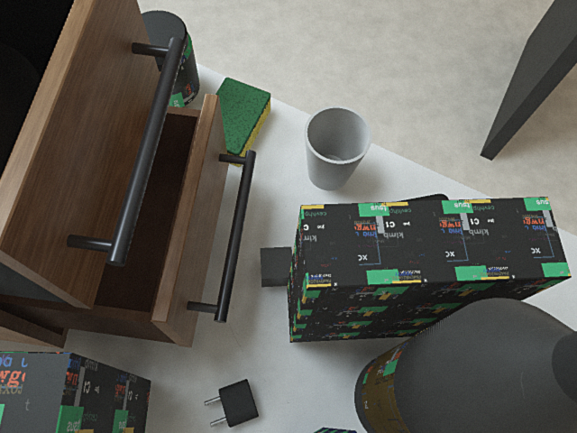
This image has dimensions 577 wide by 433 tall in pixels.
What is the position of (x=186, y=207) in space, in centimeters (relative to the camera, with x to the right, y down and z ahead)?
(-8.1, -0.7, 38.0)

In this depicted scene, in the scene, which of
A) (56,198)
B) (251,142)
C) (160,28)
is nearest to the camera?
(56,198)

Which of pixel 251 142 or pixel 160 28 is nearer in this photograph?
pixel 160 28

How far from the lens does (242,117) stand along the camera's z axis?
544mm

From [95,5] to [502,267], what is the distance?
0.287 metres

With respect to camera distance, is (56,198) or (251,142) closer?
(56,198)

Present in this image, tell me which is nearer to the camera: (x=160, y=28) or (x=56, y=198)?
(x=56, y=198)

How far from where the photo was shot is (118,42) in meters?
0.315

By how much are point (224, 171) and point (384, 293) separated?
0.268m

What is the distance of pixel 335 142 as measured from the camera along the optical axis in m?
0.542

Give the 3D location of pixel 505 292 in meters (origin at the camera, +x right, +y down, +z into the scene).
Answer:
(0.146, 0.051, 0.324)

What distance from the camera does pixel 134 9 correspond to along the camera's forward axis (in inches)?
13.19

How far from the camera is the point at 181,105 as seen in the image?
0.574 m

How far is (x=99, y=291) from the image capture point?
18.80 inches

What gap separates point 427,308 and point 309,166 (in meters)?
0.217

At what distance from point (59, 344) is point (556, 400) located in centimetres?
42.4

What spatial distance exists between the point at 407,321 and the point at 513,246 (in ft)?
0.434

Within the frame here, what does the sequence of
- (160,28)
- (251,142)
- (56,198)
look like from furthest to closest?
(251,142) > (160,28) > (56,198)

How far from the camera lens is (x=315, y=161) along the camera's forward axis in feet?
1.598

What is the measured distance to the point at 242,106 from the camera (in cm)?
55.0

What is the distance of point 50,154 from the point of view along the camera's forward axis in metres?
0.249

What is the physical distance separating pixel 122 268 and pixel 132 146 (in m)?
0.168

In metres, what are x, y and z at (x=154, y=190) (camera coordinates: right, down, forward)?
(-0.147, -0.028, 0.524)
